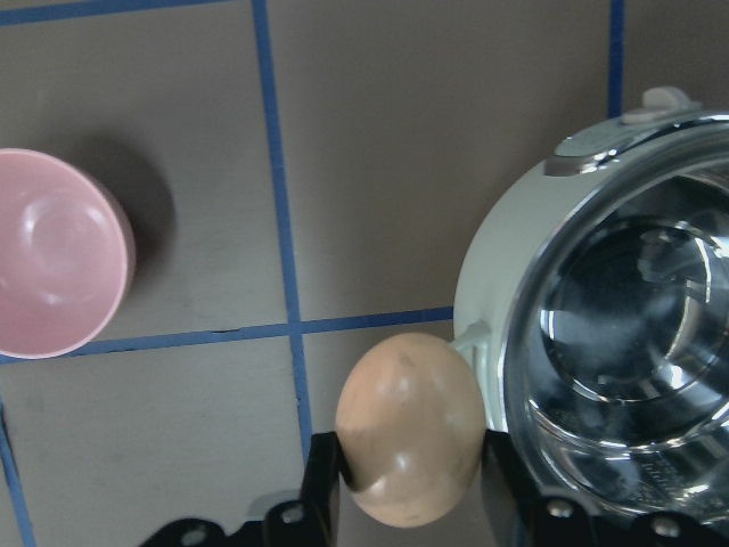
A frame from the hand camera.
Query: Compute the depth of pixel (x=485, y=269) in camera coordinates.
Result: 31.4 centimeters.
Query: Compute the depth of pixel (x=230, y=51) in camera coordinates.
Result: 35.9 centimeters.
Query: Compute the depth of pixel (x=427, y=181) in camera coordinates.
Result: 37.8 centimeters.
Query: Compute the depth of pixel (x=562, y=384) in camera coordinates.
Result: 36.5 centimeters.
